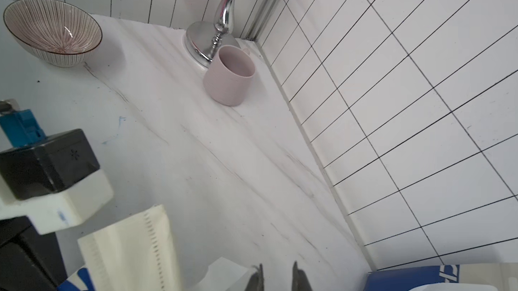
[request] Hey, how wide's the pink mug?
[reply] The pink mug: about 9.4 centimetres.
[request] What distance is the pink mug from the camera at?
[reply] I'd estimate 50.4 centimetres.
